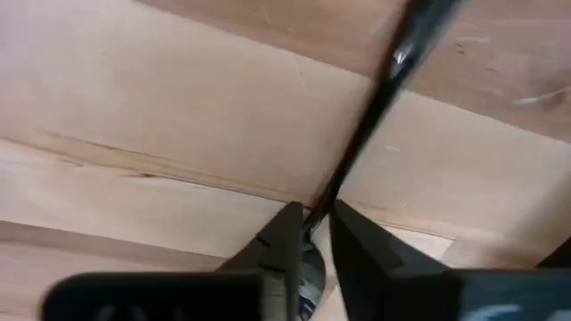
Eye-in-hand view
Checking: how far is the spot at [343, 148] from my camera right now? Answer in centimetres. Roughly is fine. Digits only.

9

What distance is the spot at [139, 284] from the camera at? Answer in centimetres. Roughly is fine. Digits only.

3

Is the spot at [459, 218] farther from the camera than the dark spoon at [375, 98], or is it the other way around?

spot at [459, 218]

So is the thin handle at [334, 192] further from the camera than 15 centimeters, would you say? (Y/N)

N

